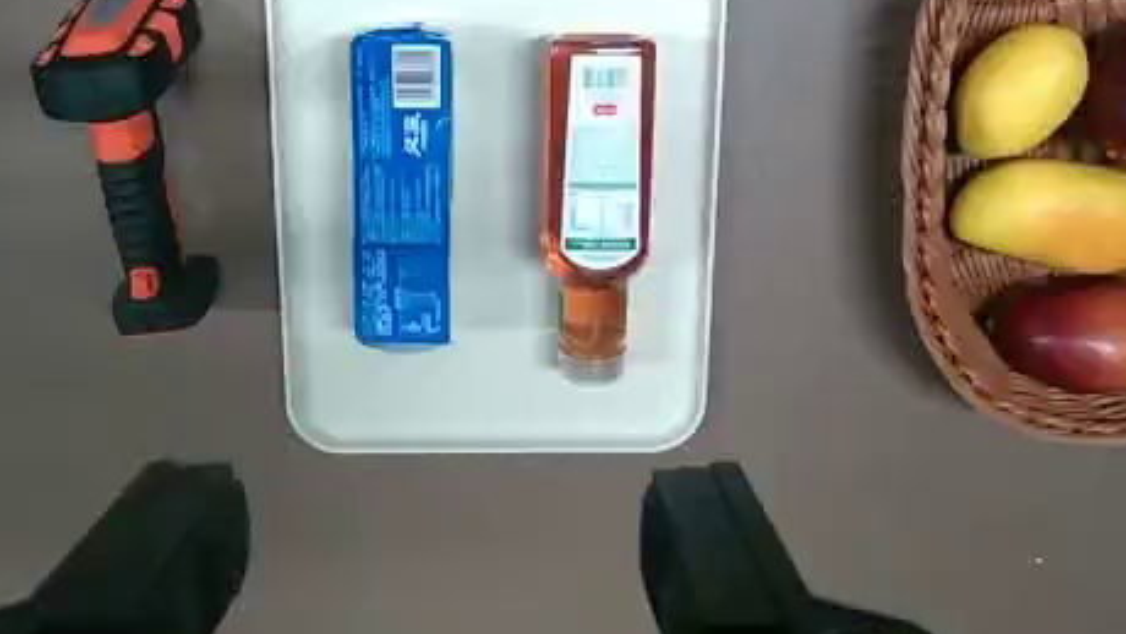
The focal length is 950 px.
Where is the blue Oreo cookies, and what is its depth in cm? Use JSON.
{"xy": [405, 187], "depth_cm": 51.7}
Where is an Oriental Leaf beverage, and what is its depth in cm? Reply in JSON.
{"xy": [600, 182], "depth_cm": 51.3}
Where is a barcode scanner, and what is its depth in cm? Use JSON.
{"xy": [126, 140], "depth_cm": 48.8}
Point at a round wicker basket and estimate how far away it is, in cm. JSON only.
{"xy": [941, 104], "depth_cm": 50.7}
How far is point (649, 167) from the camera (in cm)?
51.6
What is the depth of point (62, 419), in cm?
60.9
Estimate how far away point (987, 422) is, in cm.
61.2
